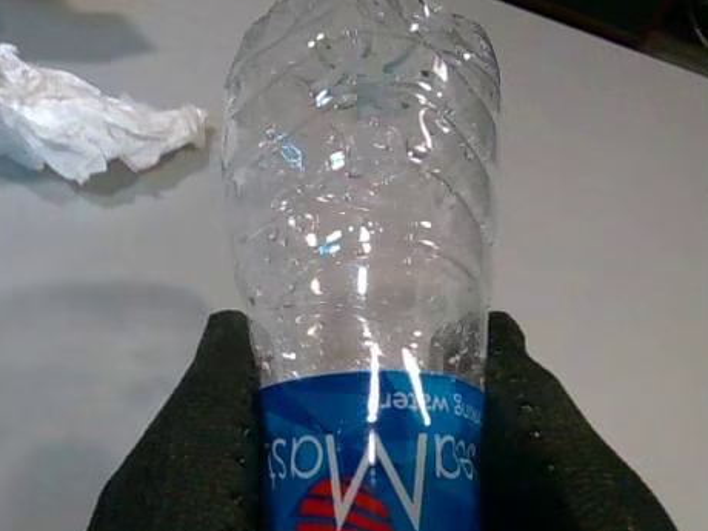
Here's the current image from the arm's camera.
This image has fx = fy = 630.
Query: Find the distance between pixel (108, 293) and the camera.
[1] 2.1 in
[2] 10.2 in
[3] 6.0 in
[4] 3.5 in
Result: [3]
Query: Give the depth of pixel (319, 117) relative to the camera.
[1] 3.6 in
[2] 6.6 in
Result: [1]
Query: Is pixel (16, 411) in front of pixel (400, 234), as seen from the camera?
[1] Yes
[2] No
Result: [2]
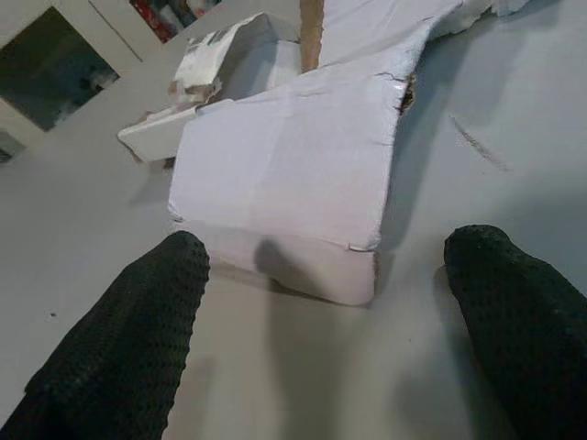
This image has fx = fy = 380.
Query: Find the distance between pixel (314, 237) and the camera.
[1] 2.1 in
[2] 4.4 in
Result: [2]
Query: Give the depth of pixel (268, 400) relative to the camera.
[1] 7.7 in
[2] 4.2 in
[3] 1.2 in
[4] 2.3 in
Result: [2]
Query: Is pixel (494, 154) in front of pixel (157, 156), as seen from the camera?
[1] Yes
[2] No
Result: [1]
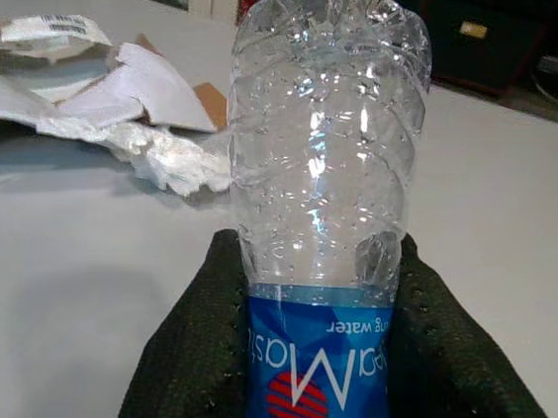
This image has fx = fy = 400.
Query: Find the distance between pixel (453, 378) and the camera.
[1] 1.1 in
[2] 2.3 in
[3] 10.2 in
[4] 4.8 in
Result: [2]
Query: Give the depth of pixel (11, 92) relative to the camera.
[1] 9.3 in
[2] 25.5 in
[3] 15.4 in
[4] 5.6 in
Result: [1]
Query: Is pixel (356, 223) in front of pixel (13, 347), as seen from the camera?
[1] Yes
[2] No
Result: [1]
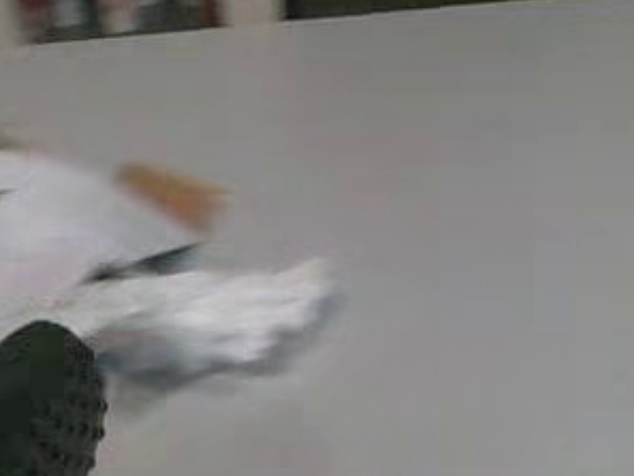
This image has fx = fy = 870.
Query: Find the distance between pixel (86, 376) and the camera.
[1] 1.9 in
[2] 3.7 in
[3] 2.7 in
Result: [2]
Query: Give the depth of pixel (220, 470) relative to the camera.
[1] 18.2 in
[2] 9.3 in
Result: [2]
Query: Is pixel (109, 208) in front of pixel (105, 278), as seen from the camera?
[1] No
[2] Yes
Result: [1]
